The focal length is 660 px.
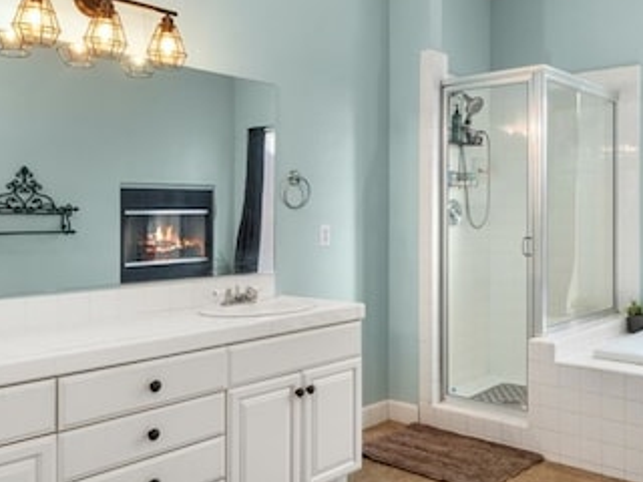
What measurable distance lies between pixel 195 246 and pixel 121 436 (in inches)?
38.5

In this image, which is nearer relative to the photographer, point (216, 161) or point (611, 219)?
point (216, 161)

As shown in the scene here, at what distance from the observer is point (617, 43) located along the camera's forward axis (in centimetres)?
397

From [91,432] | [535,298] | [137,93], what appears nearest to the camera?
[91,432]

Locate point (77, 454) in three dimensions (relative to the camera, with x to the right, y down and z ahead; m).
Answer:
(-0.71, 0.64, 2.21)

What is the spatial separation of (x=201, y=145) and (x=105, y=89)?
18.0 inches

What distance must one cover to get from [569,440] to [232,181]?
206 centimetres

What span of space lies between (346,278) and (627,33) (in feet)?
7.78

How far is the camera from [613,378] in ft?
9.84

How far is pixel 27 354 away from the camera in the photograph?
2179mm

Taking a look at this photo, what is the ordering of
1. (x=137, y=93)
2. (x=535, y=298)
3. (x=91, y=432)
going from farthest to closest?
(x=535, y=298)
(x=137, y=93)
(x=91, y=432)

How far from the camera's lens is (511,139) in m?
3.63

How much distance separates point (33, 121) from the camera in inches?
103

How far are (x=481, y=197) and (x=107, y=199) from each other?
80.5 inches

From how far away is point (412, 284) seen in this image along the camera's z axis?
3.86 metres

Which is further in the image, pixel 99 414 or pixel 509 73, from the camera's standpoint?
pixel 509 73

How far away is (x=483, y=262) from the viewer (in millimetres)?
3856

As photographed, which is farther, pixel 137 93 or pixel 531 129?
pixel 531 129

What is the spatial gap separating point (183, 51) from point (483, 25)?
2525 mm

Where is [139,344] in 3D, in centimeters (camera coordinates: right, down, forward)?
(-57, 33, 232)

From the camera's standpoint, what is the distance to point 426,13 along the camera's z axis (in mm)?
3761

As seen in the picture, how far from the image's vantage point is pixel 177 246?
301cm

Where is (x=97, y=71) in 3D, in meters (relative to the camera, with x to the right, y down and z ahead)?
(-0.86, -0.67, 2.77)
